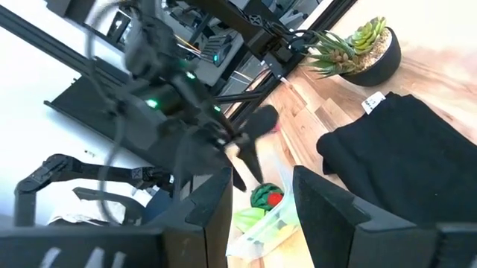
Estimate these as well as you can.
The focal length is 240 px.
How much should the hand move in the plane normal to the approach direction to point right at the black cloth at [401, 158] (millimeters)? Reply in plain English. The gripper should go 191 mm right and 82 mm down.
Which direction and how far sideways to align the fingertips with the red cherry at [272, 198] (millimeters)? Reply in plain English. Probably 37 mm right.
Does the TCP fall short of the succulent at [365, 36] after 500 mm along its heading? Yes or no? no
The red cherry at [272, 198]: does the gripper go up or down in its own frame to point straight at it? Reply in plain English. For pointing at the red cherry at [272, 198], the required vertical shift in the end effector's frame is down.
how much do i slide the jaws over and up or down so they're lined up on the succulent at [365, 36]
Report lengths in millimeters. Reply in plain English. About 187 mm right and 67 mm up.
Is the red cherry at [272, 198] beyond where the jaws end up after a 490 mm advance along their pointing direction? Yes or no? no
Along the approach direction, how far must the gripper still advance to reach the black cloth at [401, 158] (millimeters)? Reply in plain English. 181 mm or so.
